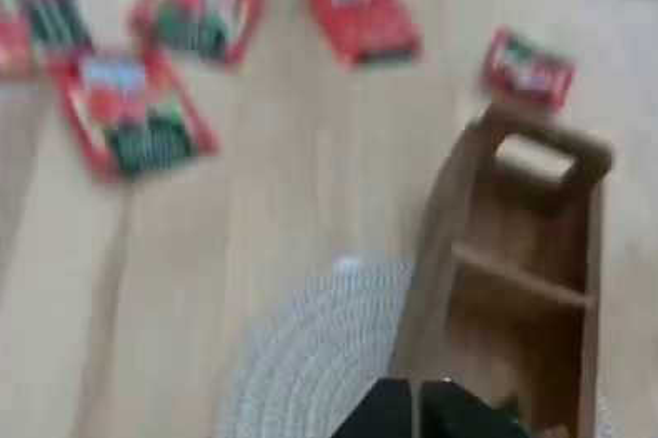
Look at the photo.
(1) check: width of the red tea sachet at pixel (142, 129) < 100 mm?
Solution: Yes
